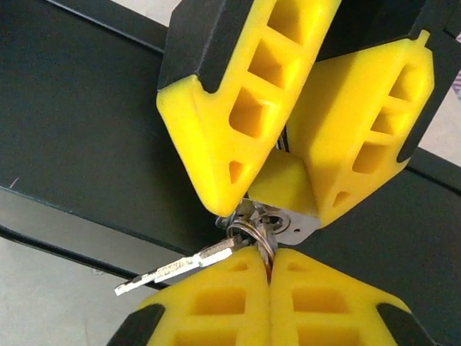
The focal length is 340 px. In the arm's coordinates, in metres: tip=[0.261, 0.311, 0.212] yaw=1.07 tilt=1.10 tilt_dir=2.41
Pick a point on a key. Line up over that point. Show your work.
Key: at (221, 251)
Going straight down, the gripper lands at: (240, 284)
Gap right in the picture ≈ -0.014 m
Gap up in the picture ≈ 0.004 m
Picture right, in the arm's axes = (cos(yaw), sin(yaw)) = (cos(1.07), sin(1.07)) = (0.480, 0.877)
Picture up, in the arm's axes = (-sin(yaw), cos(yaw)) = (-0.877, 0.480)
Move = gap right × picture right + gap up × picture up = -0.014 × (0.480, 0.877) + 0.004 × (-0.877, 0.480) = (-0.010, -0.010) m
Target = tip + move = (0.261, 0.311) + (-0.010, -0.010) = (0.251, 0.301) m
Distance to move = √((-0.010)² + (-0.010)²) = 0.014 m
Lined up before moving (within 0.02 m)? 0.014 < 0.02, so yes
